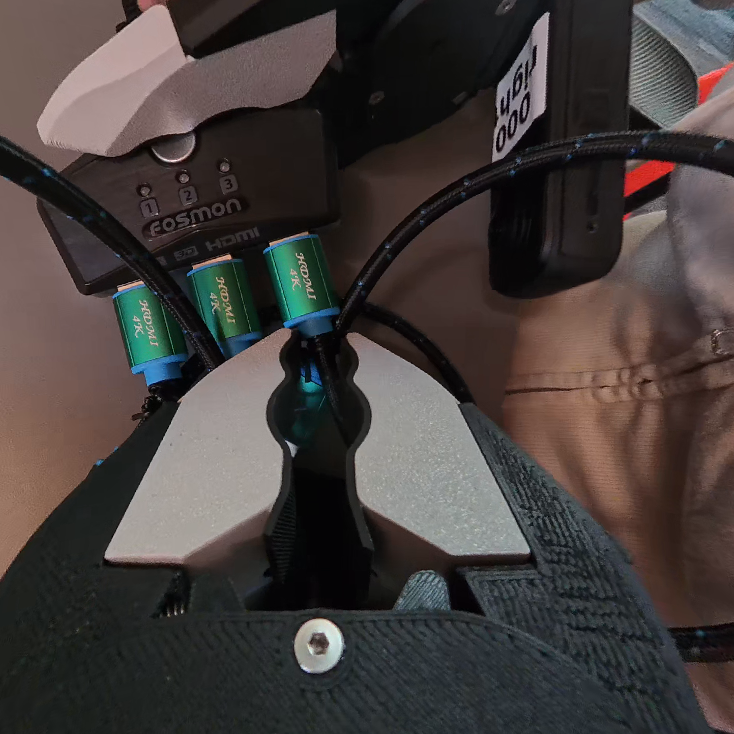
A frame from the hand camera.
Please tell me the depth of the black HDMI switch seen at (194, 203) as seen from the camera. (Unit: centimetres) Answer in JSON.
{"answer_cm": 12.3}

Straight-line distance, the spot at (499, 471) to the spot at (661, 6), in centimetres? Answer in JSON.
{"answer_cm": 236.4}

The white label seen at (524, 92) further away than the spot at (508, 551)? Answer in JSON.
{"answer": true}

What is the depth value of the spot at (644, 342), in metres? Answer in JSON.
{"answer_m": 0.175}

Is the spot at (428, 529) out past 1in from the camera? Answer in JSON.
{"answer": true}

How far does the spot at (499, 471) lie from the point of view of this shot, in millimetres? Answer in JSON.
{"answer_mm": 81}

